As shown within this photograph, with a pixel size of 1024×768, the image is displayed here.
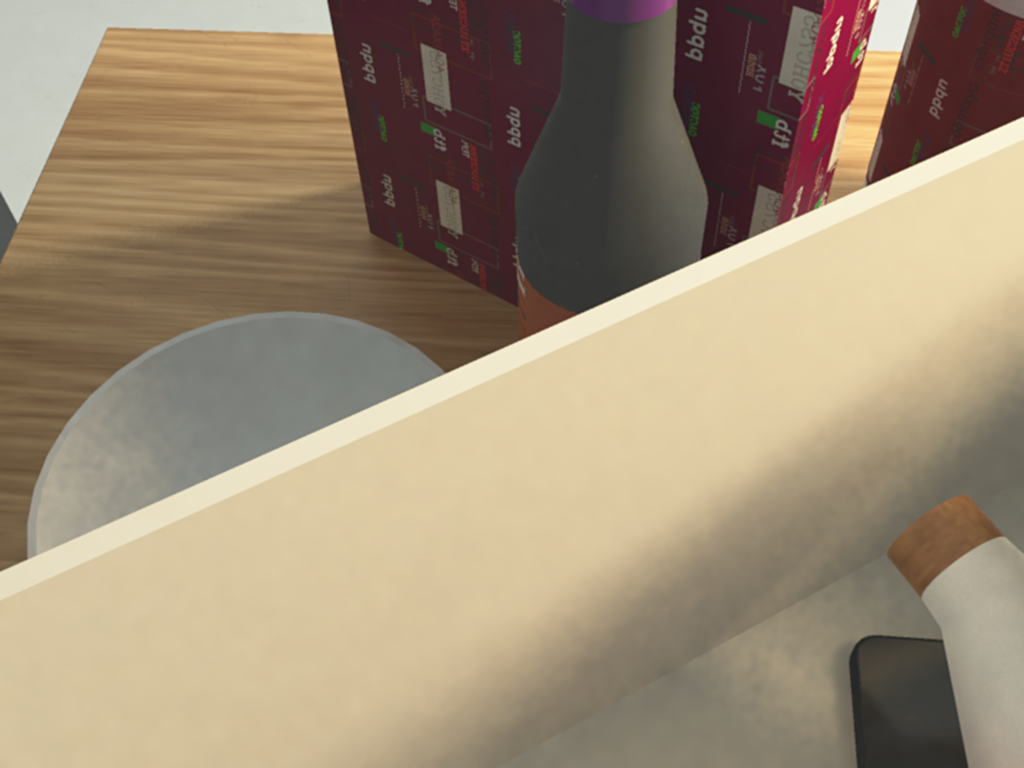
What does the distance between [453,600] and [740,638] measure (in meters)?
0.171

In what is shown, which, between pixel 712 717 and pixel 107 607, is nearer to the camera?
pixel 107 607

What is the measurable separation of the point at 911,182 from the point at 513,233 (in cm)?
24.6

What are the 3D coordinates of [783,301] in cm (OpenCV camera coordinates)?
(6.0, -1.8, 25.7)

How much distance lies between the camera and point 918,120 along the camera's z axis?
1.451 feet

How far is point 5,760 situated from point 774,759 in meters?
0.253

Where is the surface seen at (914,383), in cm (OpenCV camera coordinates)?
(11.3, 0.0, 32.9)

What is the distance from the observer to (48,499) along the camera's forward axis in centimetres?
41.8

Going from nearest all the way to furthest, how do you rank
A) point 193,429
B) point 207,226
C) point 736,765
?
1. point 736,765
2. point 193,429
3. point 207,226

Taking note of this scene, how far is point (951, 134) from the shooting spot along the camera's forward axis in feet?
1.415

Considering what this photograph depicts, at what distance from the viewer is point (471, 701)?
0.340 m

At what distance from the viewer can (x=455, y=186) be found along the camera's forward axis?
1.576 feet

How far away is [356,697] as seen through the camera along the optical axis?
299 millimetres

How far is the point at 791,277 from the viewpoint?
0.251 metres

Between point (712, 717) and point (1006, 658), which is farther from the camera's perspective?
point (712, 717)

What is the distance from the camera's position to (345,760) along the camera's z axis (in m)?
0.326

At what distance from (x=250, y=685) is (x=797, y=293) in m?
0.151

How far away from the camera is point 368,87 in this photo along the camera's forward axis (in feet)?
1.532

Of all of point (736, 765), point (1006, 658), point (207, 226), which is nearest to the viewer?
point (1006, 658)

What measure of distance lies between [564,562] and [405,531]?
6.5cm

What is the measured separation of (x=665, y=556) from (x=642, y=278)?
8.3 centimetres

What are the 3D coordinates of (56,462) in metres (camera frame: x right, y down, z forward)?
(-0.166, 0.029, 0.425)

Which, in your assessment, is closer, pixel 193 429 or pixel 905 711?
pixel 905 711
